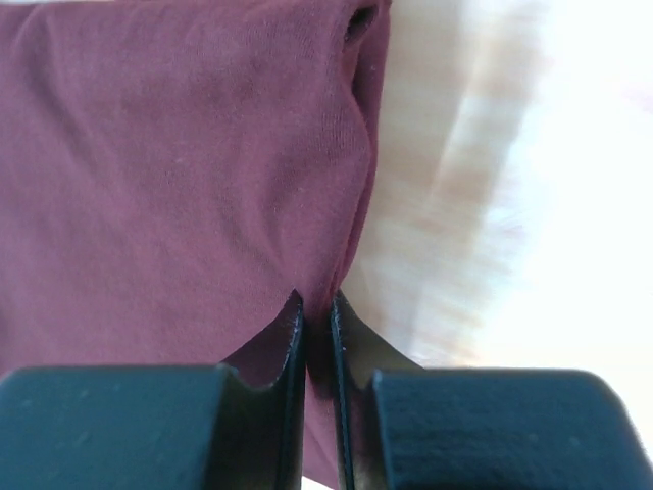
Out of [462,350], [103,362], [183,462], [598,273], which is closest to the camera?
[183,462]

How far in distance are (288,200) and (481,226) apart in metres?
0.071

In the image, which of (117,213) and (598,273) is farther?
(117,213)

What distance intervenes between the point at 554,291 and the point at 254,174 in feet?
0.396

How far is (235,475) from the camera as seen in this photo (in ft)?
0.119

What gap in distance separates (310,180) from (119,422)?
106 millimetres

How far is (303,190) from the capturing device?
13.4cm

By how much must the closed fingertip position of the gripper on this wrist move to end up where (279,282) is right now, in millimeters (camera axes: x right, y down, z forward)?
(-17, -4, 15)

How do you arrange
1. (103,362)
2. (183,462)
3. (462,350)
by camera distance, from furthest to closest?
(103,362) > (462,350) > (183,462)

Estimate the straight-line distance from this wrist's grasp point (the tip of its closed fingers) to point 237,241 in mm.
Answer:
46

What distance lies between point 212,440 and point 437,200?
5.13 inches

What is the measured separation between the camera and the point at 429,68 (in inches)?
5.13

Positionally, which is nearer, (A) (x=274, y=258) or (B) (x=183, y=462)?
(B) (x=183, y=462)

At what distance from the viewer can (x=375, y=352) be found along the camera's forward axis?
8.6cm

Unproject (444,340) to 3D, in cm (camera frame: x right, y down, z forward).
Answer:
(5.2, 4.1, 16.8)

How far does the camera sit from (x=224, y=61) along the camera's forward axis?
0.455ft

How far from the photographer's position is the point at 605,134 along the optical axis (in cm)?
12.3

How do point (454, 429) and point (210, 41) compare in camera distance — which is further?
point (210, 41)

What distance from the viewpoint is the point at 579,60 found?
0.118 m

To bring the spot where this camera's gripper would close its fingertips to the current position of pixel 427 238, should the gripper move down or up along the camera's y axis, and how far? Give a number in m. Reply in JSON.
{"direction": "up", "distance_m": 0.022}

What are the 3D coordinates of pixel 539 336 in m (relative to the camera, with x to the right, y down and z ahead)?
(0.086, 0.037, 0.155)

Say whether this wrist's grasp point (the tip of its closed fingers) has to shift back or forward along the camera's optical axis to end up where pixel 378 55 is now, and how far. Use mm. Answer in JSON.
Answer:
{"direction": "back", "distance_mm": 36}

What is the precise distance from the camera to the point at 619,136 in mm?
122

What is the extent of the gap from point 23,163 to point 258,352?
190 mm

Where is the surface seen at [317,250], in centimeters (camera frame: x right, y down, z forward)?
(-0.1, 0.2, 13.3)

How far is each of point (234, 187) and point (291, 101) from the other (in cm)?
4.6

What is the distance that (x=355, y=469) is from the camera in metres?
0.059
